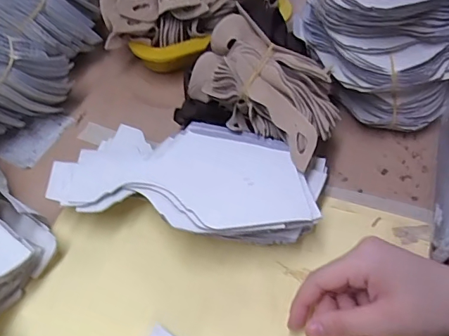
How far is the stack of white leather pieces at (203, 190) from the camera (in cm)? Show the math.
Edges: (52, 165), (321, 214)
True size: about 23.8 cm
Apparent size = sqrt((321 - 52)^2 + (214 - 165)^2) = 273 px
Focal length: about 450 px
Depth = focal length * true size / apparent size = 450 * 23.8 / 273 = 39.2 cm
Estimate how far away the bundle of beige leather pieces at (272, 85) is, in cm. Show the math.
Edges: (211, 35), (335, 125)
True size: about 14.0 cm
Apparent size = sqrt((335 - 211)^2 + (125 - 35)^2) = 153 px
Depth = focal length * true size / apparent size = 450 * 14.0 / 153 = 41.2 cm
